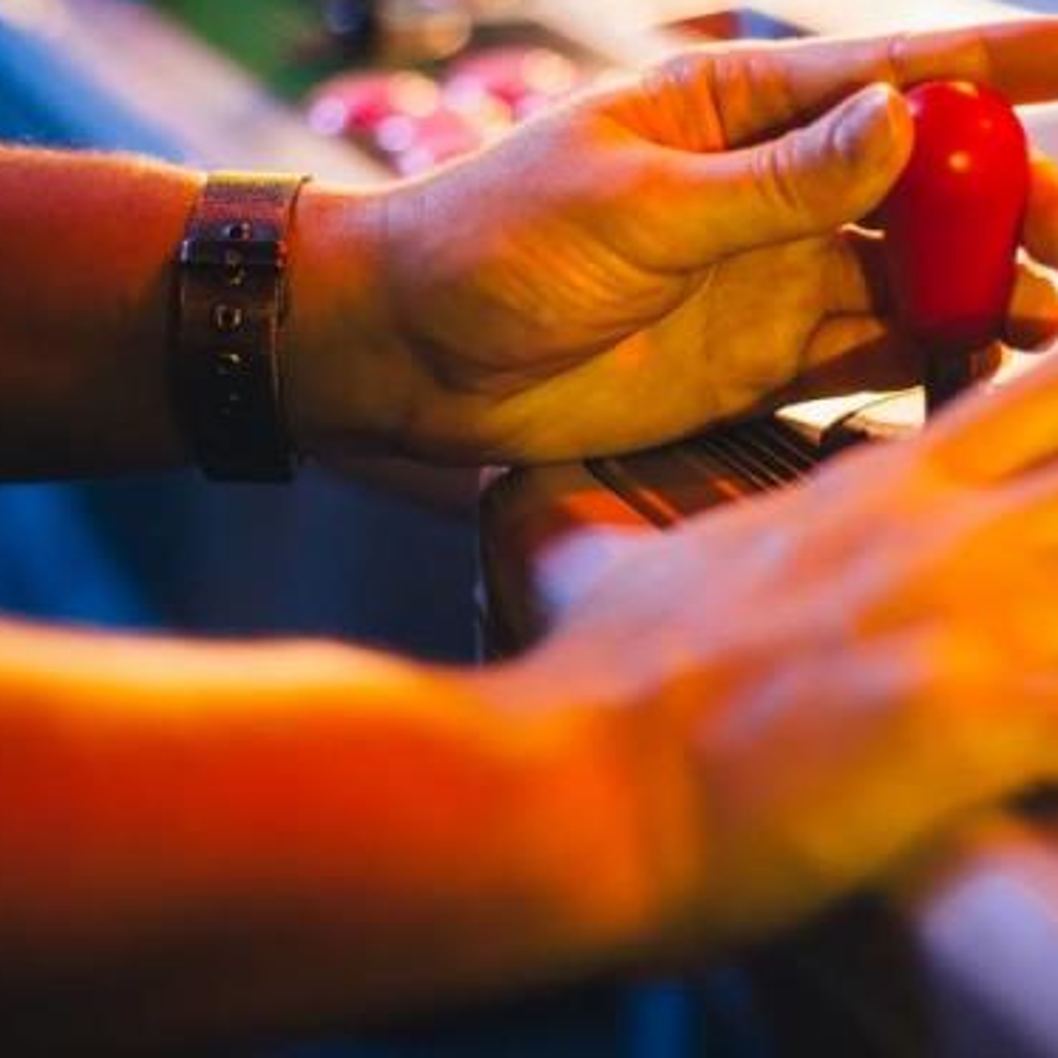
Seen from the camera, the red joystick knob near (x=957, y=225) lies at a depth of 474 mm.
